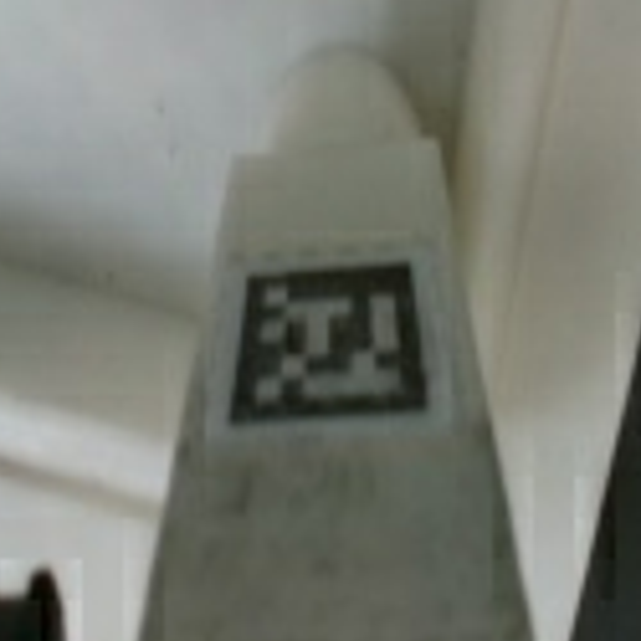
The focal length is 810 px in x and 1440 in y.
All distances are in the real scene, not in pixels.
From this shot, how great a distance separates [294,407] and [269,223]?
0.027m

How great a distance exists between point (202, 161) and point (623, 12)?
72 mm

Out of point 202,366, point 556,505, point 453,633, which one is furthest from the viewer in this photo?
point 556,505

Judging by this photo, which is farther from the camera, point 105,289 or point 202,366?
point 105,289

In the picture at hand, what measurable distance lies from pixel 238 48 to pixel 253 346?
0.060 m

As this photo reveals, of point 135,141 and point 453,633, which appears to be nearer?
point 453,633

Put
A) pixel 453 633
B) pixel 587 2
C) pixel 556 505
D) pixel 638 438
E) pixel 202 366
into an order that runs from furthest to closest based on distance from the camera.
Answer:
pixel 638 438 → pixel 556 505 → pixel 587 2 → pixel 202 366 → pixel 453 633

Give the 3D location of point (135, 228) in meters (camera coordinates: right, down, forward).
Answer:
(-0.034, -0.010, 0.148)

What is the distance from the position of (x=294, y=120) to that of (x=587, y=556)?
6.3 centimetres

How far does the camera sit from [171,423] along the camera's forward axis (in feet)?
0.439

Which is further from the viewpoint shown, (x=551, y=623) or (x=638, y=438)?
(x=638, y=438)

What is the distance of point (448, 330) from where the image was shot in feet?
0.287

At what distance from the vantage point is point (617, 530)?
0.165 metres

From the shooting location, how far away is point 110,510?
133 millimetres

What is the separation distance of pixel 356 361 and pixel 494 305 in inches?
1.79

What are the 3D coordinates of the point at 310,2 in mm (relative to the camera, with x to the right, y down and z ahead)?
(-2, -31, 137)

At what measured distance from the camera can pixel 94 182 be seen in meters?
0.146

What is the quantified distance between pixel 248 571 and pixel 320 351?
0.073 feet

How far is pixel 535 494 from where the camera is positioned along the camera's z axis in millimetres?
132

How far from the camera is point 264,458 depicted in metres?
0.075

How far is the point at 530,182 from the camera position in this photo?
0.389 feet

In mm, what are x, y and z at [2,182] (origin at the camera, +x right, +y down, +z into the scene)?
(-57, -14, 146)

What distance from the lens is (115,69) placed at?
0.462 feet
